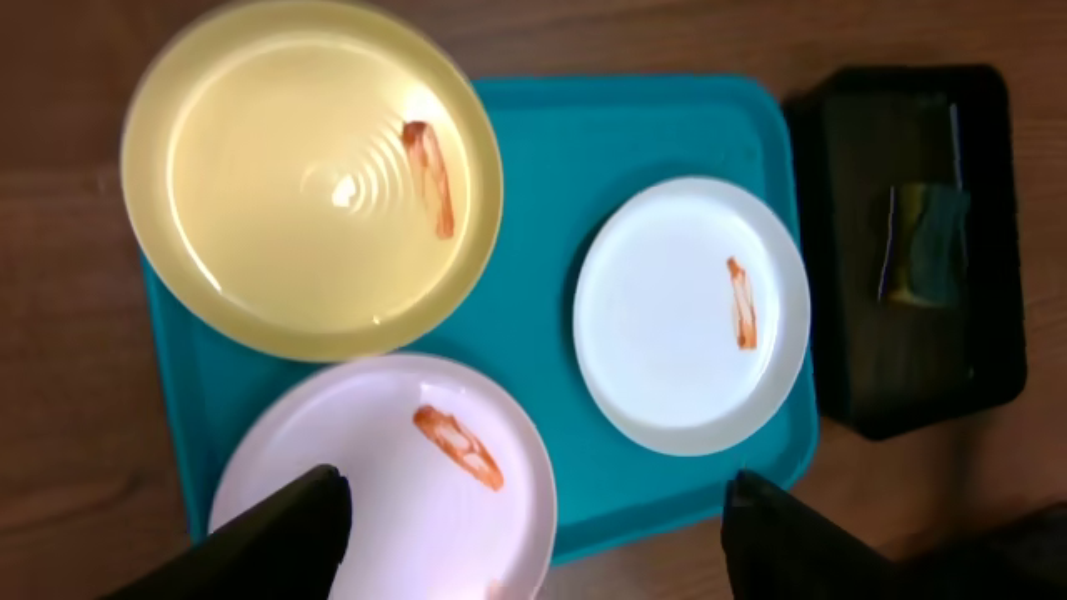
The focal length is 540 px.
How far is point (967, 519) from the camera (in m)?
0.485
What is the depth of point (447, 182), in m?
0.319
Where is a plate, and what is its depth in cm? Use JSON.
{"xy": [691, 299], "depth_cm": 38.0}
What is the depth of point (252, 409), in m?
0.297
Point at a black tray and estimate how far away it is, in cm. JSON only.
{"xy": [897, 125], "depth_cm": 43.8}
